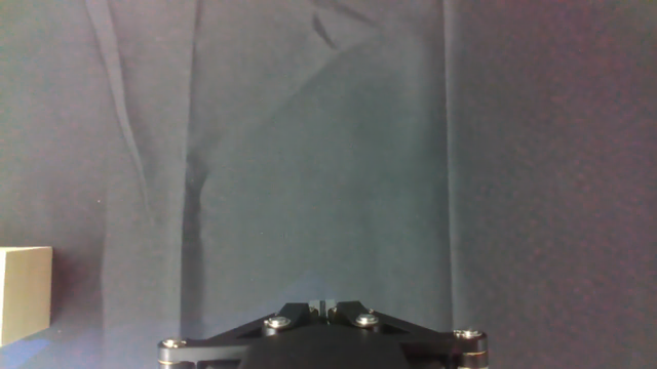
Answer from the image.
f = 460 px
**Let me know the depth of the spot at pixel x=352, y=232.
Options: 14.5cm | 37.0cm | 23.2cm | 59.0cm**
37.0cm

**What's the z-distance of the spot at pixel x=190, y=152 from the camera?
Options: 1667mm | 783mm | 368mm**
368mm

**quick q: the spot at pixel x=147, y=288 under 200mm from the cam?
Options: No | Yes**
No

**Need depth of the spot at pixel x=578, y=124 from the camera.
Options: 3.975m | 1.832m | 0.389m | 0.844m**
0.389m

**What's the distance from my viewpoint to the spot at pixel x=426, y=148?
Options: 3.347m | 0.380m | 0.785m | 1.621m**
0.380m

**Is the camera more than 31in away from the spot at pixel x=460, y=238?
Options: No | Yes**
No

